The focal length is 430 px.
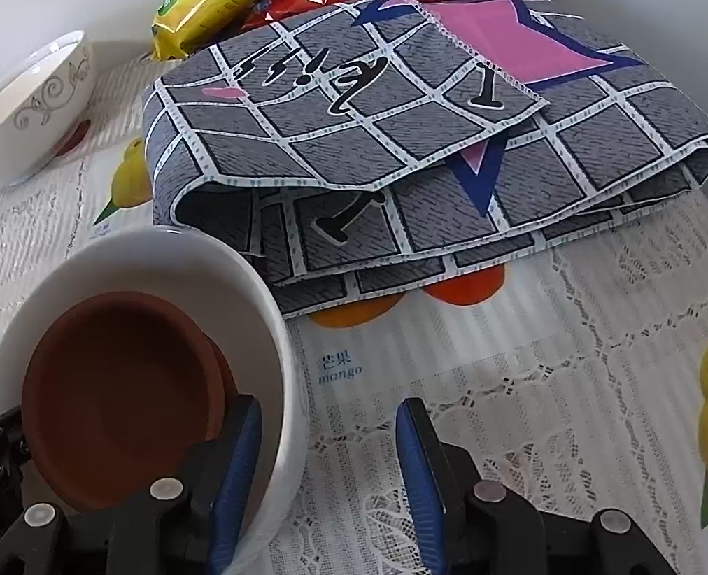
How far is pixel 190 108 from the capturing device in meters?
0.17

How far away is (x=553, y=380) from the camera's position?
141 millimetres

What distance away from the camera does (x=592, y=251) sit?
0.16 m

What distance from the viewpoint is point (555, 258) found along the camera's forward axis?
0.16 metres

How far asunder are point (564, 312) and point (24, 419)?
196 mm

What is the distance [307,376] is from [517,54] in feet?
0.60

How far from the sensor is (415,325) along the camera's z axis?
162mm

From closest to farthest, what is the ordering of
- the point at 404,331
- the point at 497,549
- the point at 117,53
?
1. the point at 497,549
2. the point at 404,331
3. the point at 117,53

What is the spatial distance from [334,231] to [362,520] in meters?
0.10

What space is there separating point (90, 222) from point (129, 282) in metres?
0.14

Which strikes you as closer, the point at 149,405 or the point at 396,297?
the point at 149,405

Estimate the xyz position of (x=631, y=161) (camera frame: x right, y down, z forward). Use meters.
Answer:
(0.110, -0.050, 0.139)

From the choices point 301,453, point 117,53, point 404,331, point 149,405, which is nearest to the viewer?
point 301,453

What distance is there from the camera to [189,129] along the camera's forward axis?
147mm

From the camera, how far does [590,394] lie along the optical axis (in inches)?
5.35

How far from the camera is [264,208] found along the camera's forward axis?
172mm

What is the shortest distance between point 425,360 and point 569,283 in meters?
0.07

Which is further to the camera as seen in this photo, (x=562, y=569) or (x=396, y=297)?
(x=396, y=297)

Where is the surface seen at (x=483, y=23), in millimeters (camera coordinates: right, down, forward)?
(72, -144, 196)

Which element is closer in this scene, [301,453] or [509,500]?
[509,500]

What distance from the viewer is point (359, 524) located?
128 mm

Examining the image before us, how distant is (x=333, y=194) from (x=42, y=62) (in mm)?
408

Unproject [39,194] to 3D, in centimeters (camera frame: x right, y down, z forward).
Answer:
(-24.7, -7.7, 26.9)
